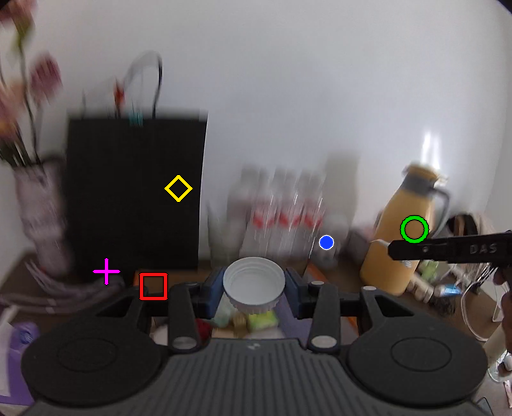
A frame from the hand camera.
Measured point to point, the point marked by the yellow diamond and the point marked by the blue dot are 39.4 centimetres apart.
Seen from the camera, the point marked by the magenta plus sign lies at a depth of 38.6 centimetres.
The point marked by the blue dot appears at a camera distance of 59.1 centimetres.
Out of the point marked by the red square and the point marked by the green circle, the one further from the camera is the point marked by the green circle.
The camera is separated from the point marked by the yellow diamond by 36.9 centimetres.
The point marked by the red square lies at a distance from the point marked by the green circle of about 53.2 centimetres.
